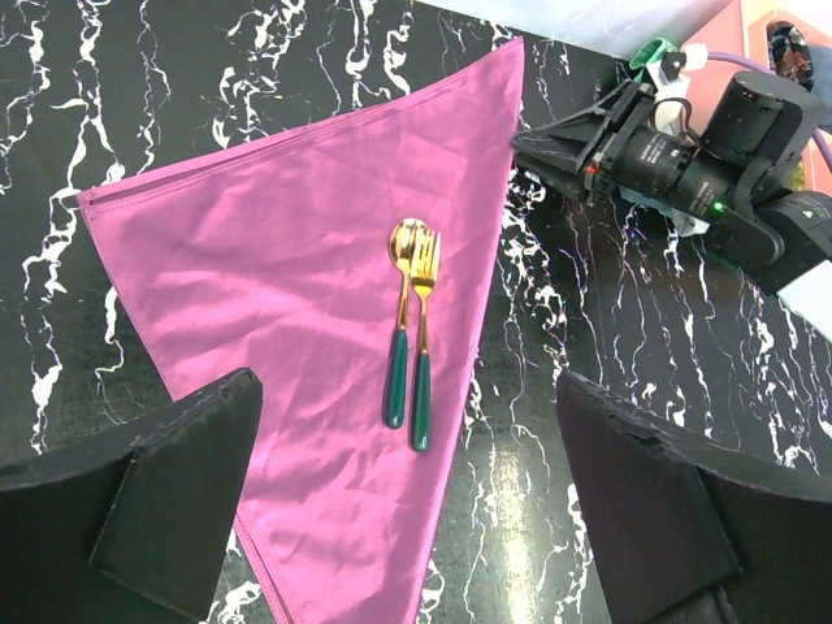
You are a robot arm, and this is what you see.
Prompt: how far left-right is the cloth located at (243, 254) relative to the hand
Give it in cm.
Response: 13.9 cm to the left

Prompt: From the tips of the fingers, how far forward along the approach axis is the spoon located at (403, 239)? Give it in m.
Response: 0.265 m

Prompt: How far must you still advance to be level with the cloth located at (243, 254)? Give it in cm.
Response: 21.8 cm

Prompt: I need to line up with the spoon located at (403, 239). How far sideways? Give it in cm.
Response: 1.3 cm to the left

